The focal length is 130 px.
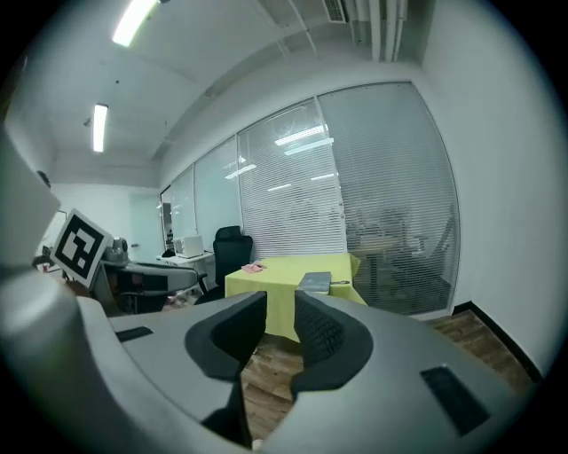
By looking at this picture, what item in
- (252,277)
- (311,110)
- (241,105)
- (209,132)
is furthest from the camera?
(209,132)

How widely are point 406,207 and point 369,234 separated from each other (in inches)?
15.26

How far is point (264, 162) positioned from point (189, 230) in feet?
5.783

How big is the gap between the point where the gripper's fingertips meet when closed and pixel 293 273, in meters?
0.726

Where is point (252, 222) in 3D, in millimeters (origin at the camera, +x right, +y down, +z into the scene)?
(-353, -25, 1474)

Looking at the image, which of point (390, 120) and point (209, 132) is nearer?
point (390, 120)

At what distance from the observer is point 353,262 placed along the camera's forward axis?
3.175 ft

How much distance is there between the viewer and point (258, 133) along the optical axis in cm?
141.3

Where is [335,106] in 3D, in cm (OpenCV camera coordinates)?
(51.0, -117.7, 103.4)

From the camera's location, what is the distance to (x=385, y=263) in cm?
95.0

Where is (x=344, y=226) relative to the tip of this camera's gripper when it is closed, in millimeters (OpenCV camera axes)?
(520, -35, 965)

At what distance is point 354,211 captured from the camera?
3.442 ft

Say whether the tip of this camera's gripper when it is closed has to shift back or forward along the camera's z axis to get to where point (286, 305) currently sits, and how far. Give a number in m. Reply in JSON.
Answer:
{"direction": "forward", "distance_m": 0.535}

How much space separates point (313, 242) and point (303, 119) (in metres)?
1.266

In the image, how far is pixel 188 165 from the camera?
6.692ft

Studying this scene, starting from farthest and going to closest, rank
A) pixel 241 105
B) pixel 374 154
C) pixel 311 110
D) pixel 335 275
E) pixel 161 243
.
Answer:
pixel 161 243 > pixel 241 105 > pixel 311 110 > pixel 374 154 > pixel 335 275

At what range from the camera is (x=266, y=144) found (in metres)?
1.370

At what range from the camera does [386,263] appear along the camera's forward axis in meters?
0.946

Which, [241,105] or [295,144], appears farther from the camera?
[241,105]

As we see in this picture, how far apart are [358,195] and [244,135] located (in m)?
1.535

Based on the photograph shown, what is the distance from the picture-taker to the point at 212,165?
5.767 feet

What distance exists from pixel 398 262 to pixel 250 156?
1852mm

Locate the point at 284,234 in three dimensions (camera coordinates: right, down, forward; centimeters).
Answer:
(0.4, 10.1, 131.6)

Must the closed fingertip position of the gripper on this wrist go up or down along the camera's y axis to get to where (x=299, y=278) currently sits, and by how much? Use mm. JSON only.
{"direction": "down", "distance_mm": 240}

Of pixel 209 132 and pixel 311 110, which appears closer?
pixel 311 110

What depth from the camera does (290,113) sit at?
1234 millimetres

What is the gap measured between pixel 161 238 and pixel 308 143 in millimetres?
3953
